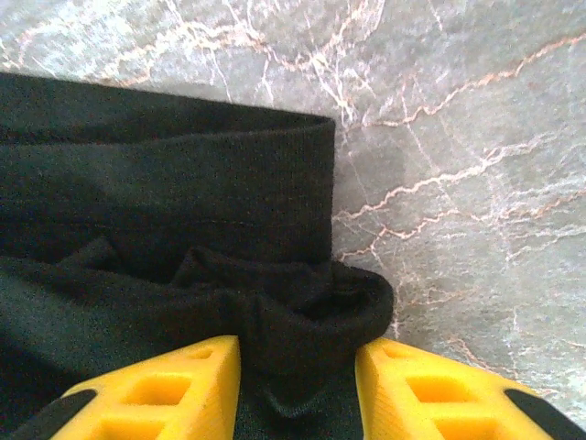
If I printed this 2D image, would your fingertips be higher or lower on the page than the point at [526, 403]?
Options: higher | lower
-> higher
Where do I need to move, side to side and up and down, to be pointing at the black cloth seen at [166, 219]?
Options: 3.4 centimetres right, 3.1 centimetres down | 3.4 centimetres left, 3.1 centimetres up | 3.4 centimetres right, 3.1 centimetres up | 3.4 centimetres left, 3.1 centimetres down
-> 3.4 centimetres left, 3.1 centimetres up
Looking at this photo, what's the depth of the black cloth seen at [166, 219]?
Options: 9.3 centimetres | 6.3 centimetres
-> 9.3 centimetres
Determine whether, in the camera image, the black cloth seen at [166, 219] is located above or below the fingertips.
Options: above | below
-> above
